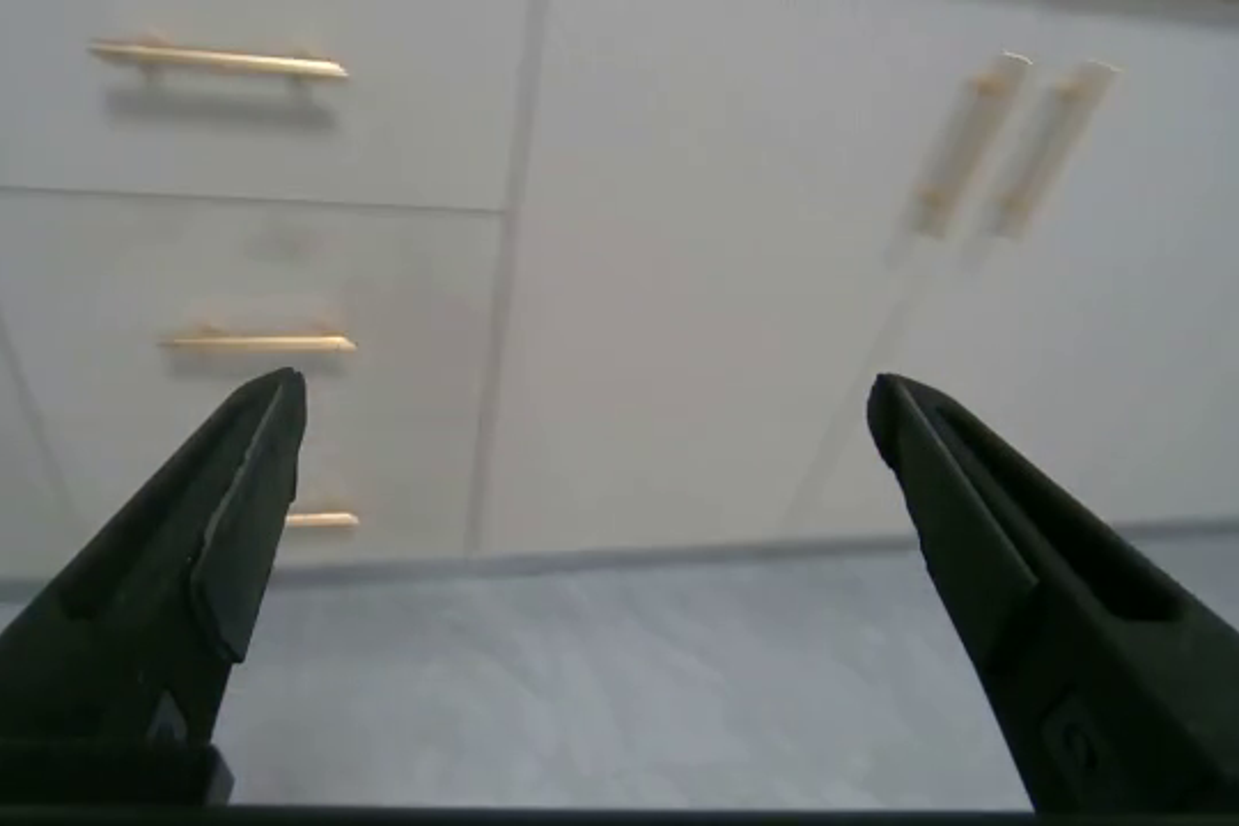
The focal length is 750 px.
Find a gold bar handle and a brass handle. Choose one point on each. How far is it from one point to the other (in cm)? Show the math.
Gold bar handle: at (996, 83), depth ≈ 64.0 cm
Brass handle: at (1079, 90), depth ≈ 65.5 cm
Gap in the image plane ≈ 8.3 cm
Depth gap = 65.5 - 64.0 = 1.5 cm
Total distance = sqrt(gap in the image plane^2 + depth gap^2) = sqrt(8.3^2 + 1.5^2) = 8.4 cm
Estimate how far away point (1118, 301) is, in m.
0.88
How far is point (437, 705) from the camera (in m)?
0.86
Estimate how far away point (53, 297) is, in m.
0.62
